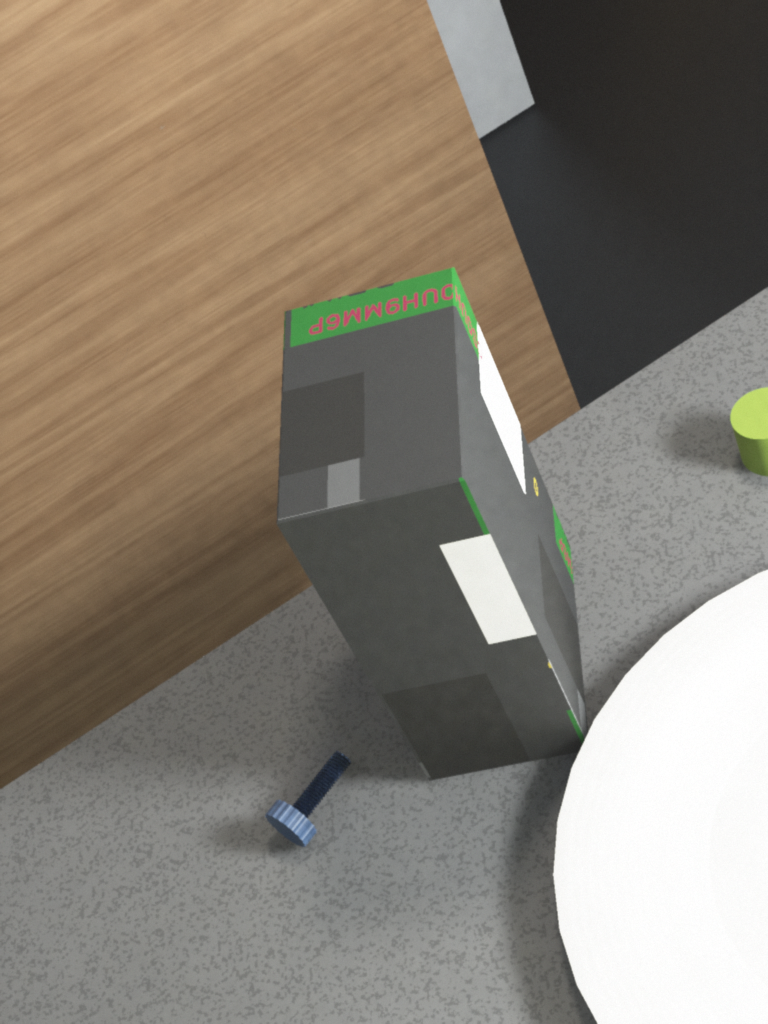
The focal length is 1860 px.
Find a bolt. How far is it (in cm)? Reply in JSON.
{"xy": [307, 802], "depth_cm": 69.8}
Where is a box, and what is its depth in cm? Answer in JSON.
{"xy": [429, 526], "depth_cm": 58.9}
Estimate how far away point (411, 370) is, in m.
0.610
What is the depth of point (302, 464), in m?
0.599
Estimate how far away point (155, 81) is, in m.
1.016
